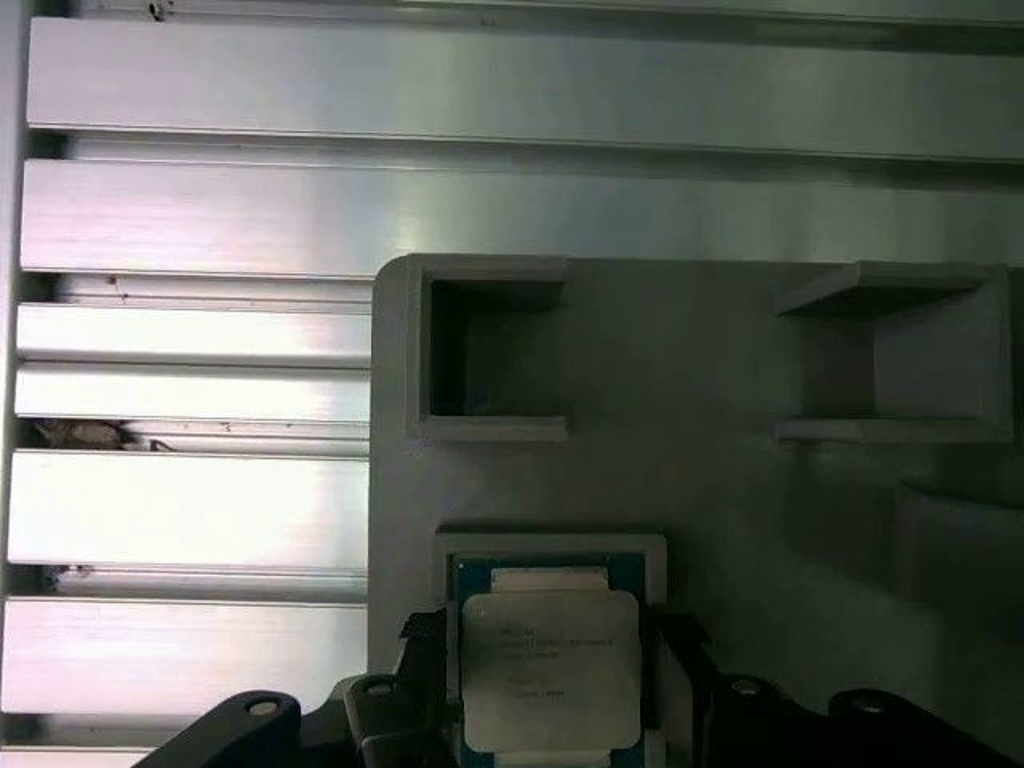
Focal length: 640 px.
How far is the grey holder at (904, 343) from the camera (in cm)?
14.2
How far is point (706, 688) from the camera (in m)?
0.109
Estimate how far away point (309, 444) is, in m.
0.173
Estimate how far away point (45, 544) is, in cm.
17.0
